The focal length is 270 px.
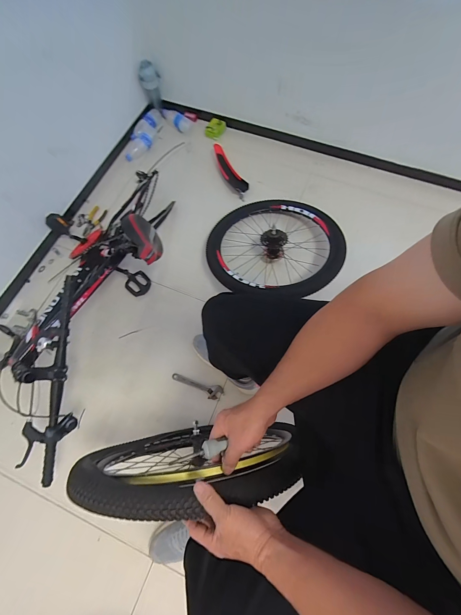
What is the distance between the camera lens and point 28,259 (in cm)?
105.8

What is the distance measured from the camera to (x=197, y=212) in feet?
4.244

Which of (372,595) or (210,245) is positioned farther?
(210,245)

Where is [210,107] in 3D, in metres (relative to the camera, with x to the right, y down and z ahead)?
(-0.087, -0.875, 1.181)

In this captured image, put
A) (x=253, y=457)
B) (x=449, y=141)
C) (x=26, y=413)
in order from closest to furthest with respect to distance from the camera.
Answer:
(x=253, y=457), (x=26, y=413), (x=449, y=141)

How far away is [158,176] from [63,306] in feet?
2.294

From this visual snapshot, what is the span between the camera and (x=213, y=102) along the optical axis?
1.135 metres

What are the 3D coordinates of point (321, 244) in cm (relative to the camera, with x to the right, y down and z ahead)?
(34.2, -23.6, 101.3)

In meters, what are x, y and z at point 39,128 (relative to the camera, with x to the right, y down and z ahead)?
(-0.607, -0.568, 0.857)

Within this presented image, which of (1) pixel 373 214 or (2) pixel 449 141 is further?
(1) pixel 373 214

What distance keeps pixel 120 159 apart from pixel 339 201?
0.993 m

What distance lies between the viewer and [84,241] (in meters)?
1.003

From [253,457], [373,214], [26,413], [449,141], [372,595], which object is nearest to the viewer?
[372,595]

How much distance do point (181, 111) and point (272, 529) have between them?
150.3cm

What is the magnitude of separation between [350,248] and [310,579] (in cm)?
123.4

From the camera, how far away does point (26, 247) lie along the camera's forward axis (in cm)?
103.6

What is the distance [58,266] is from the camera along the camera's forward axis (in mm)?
1071

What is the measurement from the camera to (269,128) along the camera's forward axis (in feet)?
3.976

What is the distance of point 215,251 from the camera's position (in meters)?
1.051

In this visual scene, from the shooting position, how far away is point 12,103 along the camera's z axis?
2.556ft

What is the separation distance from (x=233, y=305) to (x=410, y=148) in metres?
0.968

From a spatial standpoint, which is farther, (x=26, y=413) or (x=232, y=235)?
(x=232, y=235)

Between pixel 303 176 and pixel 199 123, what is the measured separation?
21.29 inches
